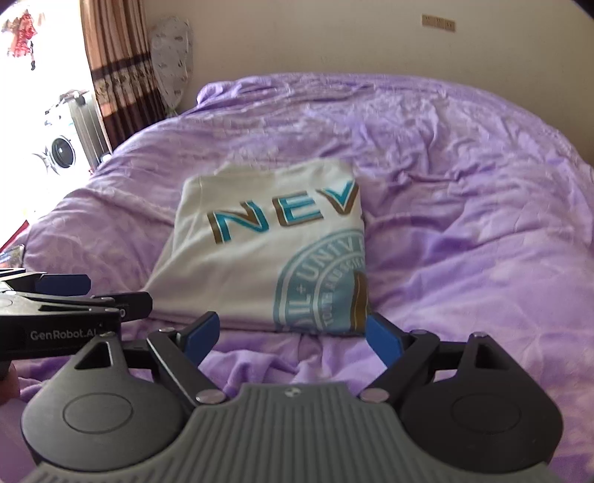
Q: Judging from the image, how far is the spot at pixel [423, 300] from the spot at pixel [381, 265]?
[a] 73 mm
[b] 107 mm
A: a
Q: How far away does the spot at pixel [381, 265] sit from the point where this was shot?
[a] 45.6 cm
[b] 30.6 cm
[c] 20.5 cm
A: b
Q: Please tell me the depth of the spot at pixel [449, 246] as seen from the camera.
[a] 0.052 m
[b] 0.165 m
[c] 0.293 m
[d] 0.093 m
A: c
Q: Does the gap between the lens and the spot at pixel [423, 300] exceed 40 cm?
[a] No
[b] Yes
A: a
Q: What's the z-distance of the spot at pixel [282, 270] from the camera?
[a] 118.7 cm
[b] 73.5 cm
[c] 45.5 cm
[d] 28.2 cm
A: d
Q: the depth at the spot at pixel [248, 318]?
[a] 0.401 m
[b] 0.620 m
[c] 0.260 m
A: c
